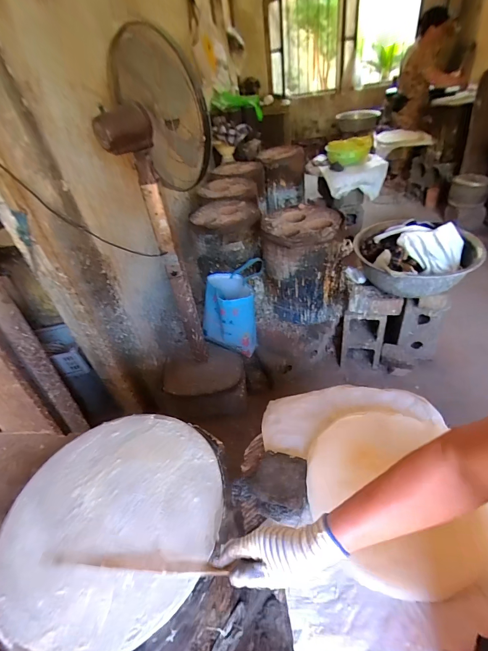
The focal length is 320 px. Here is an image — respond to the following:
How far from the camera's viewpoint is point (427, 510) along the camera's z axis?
0.37 metres

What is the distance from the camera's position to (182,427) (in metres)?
0.67

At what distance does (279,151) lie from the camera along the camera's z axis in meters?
2.39

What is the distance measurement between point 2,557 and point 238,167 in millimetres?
2191

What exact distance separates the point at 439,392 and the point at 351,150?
5.933ft

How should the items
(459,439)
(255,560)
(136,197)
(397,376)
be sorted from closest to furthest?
1. (459,439)
2. (255,560)
3. (136,197)
4. (397,376)

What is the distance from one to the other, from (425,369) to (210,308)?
1185 millimetres

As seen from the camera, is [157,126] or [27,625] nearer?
[27,625]

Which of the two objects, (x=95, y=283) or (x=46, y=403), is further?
(x=46, y=403)

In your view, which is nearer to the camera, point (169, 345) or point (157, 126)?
point (157, 126)

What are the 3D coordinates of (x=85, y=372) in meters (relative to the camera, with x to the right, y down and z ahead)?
(-0.794, 0.237, 1.628)

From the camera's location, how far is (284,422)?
2.933 feet

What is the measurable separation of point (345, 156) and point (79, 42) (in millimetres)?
1848

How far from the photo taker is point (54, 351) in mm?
1707

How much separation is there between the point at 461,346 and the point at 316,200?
1571 millimetres

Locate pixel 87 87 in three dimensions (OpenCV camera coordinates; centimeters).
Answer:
(-56.8, -86.3, 117.4)

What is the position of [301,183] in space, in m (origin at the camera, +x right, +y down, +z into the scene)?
(0.437, -1.077, 2.457)

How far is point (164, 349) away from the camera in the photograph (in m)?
1.73

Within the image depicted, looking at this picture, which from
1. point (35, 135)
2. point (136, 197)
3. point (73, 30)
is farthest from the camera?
point (136, 197)

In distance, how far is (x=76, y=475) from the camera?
0.61 m

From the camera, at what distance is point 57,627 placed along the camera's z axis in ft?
1.46

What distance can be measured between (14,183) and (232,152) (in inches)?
72.64

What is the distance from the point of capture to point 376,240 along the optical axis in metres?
1.54
